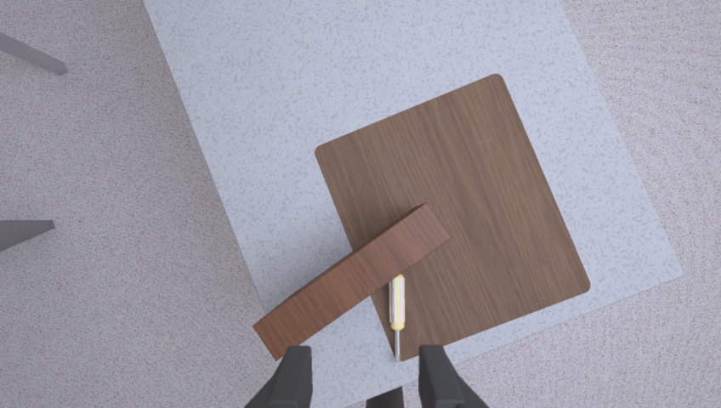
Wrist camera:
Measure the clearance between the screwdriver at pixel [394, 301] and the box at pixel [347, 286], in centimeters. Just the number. 1.4
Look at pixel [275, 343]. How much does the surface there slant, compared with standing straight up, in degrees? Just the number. 90
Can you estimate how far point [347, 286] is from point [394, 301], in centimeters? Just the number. 16.0
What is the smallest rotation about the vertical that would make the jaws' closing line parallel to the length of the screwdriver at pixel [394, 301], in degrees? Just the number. 90
